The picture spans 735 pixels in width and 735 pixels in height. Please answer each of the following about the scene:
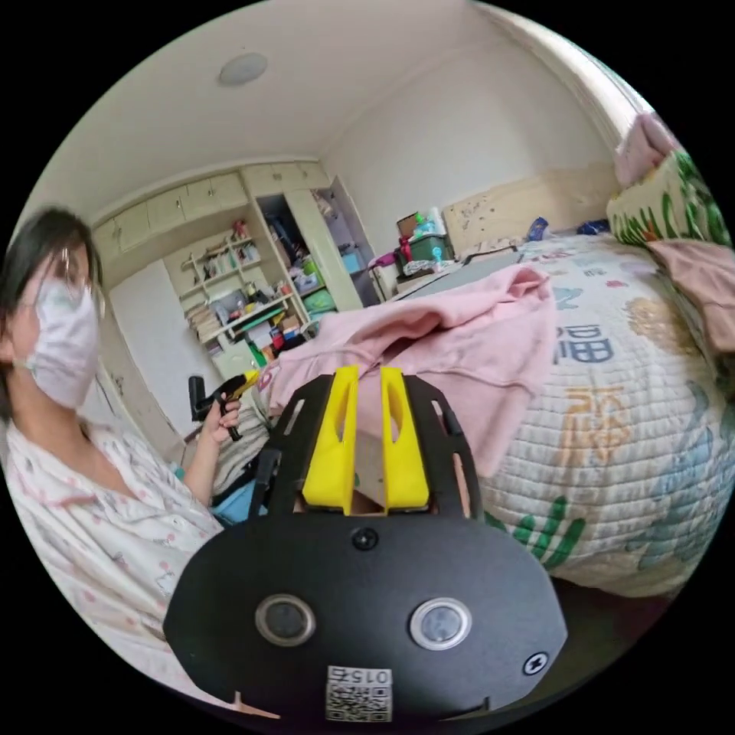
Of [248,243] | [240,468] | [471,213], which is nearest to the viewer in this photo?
[240,468]

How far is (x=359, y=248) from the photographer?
13.291 ft

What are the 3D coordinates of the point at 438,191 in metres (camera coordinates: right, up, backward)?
(1.117, 2.733, -2.470)

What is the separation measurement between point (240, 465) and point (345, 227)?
4.697 metres

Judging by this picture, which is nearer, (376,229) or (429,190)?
(429,190)

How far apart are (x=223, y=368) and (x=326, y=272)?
2407mm

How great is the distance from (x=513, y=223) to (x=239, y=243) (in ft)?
14.462

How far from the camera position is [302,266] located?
3.561 meters

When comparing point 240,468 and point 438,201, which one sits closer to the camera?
point 240,468

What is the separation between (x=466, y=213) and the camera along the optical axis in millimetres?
2407

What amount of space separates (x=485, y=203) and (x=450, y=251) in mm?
920

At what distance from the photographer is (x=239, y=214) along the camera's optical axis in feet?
9.278

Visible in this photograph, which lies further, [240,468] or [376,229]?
[376,229]

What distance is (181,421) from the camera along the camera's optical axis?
299.2cm

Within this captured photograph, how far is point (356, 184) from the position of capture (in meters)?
3.162

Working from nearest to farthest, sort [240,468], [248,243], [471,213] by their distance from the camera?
[240,468] < [471,213] < [248,243]

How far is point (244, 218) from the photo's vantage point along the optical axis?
300.7 centimetres

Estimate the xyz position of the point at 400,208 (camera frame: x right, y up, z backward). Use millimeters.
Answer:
(619, 2782, -3036)

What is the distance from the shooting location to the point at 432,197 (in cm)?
258.6

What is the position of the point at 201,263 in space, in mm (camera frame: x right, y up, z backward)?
(-2925, 1937, -2915)

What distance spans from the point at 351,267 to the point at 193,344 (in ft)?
11.067

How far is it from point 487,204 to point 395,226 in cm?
165.6

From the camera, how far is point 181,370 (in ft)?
9.718
